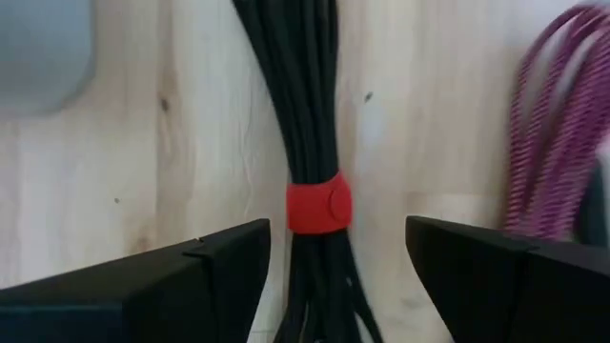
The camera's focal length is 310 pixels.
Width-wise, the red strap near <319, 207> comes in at 2.3 cm.
